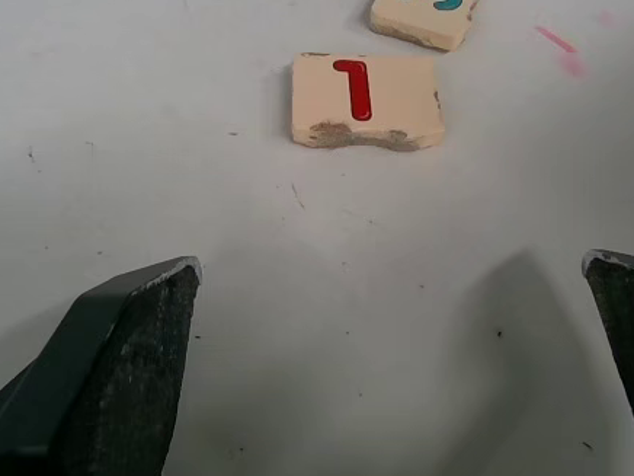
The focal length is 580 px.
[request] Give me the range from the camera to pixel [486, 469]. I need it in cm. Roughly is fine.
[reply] 10
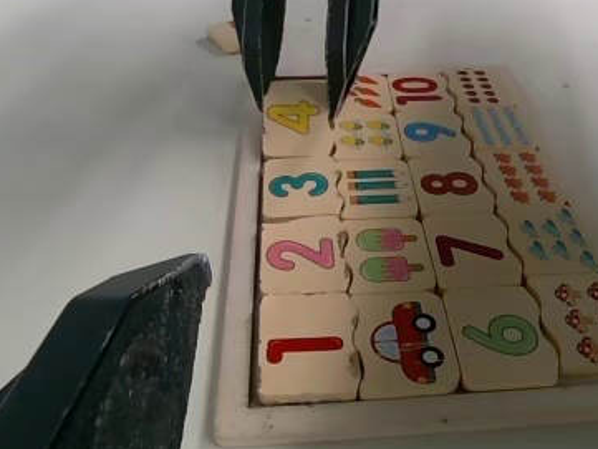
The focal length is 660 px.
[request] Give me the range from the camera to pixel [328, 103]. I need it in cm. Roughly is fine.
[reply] 28
